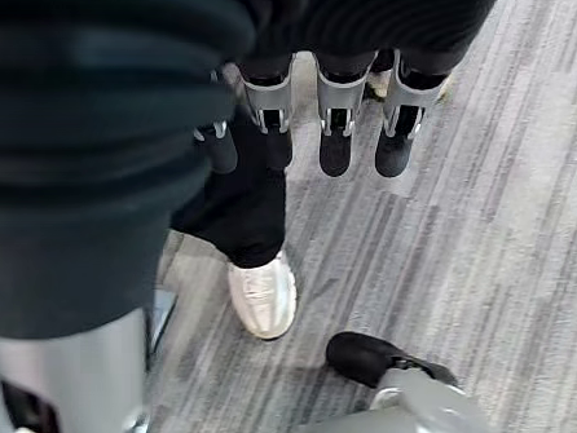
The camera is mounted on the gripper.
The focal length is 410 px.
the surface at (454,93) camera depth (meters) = 0.68
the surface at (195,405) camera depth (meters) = 0.65
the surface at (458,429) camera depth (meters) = 0.26
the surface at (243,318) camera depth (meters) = 0.61
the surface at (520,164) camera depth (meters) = 0.62
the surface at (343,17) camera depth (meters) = 0.09
